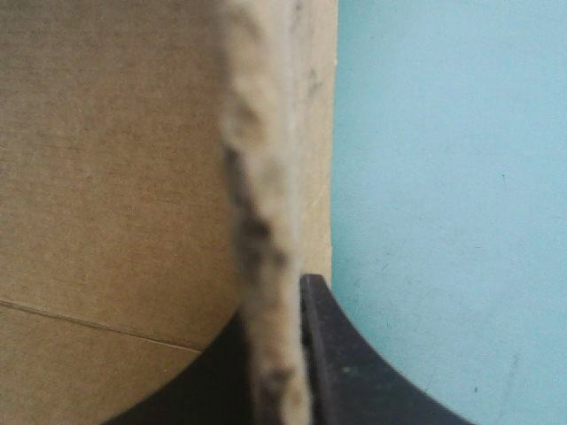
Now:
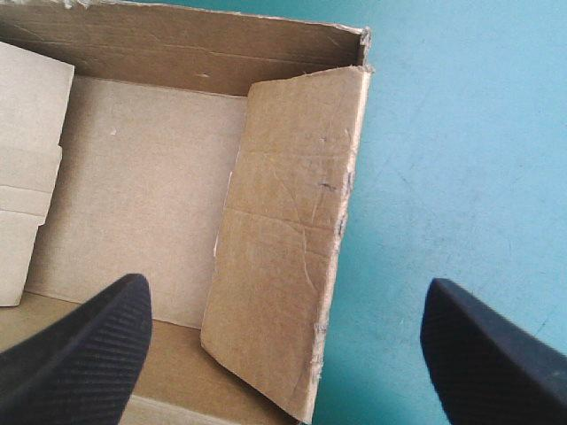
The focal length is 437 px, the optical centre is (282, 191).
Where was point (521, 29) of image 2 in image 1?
[388, 151]
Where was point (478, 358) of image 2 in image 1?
on the gripper
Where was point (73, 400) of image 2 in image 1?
on the gripper
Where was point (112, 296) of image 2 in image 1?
on the gripper
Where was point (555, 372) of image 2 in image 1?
on the gripper
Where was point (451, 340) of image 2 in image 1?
on the gripper
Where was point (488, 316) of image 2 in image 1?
on the gripper
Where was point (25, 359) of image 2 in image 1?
on the gripper
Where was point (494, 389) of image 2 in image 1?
on the gripper
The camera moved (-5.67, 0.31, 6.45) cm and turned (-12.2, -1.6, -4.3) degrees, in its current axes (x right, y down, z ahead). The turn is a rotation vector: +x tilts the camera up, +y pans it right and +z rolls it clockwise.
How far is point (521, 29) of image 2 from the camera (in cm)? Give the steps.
Same point in image 1: (388, 151)
Lens distortion: small
With the camera's turn undone = (388, 151) rotated by (12.2, 1.6, 4.3) degrees = (412, 62)
Shift in x = 412 - 521 = -109 px
Pixels from centre = 412 - 282 = 130 px
Depth = (focal length * move right - pixels from centre * move ahead) / shift = (437 * (-5.67) - 130 * 6.45) / (-109) = (-2477.79 - 838.5) / (-109) = -3316.29 / (-109) = 30.4 cm
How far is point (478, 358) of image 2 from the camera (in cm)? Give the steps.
Same point in image 1: it moves with the camera, so can't triangulate
Depth ~ 9.2 cm
